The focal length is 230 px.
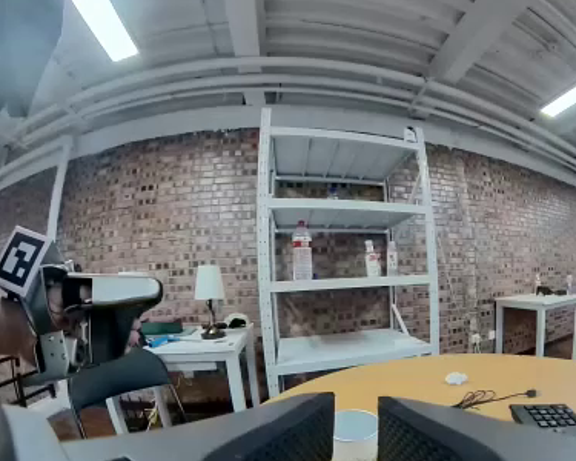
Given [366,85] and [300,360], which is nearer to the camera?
[300,360]

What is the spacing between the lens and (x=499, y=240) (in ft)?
5.415

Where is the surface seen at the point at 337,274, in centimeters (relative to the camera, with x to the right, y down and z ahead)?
(35.9, 32.3, 169.6)

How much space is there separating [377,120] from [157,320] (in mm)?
2451

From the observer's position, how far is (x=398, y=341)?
45.12 inches

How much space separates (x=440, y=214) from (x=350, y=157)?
983 mm

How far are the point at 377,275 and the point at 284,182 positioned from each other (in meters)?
1.066

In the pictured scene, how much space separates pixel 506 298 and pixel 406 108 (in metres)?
2.045

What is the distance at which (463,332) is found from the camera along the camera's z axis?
149.0cm

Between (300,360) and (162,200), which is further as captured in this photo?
(162,200)

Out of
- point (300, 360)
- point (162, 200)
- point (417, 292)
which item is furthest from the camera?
point (162, 200)

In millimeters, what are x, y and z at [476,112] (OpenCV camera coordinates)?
(1560, -1171, 1594)

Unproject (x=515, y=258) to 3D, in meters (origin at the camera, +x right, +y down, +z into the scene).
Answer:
(2.231, 0.168, 1.595)

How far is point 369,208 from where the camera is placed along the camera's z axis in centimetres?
117.0

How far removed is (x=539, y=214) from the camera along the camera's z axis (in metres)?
1.675

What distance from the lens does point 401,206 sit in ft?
3.840

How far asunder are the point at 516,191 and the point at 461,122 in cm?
101.6

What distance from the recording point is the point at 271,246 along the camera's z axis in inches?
64.52

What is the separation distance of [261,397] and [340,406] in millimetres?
1480

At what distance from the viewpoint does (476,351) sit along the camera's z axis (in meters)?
1.415

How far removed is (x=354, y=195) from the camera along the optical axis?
71.56 inches

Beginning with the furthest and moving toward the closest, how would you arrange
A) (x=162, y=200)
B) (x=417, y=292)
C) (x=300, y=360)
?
(x=162, y=200) > (x=417, y=292) > (x=300, y=360)

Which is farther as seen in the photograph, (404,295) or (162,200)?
(162,200)
